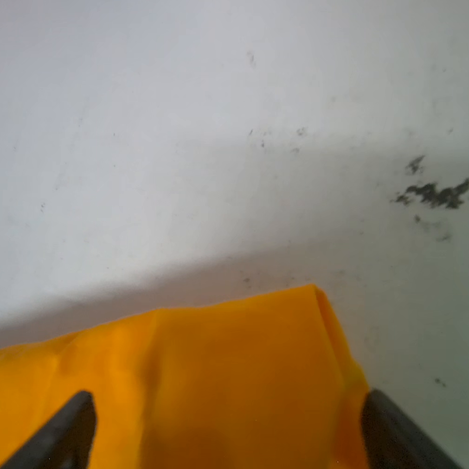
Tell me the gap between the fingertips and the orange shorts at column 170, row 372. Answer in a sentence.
The distance from the fingertips to the orange shorts at column 170, row 372 is 0.025 m.

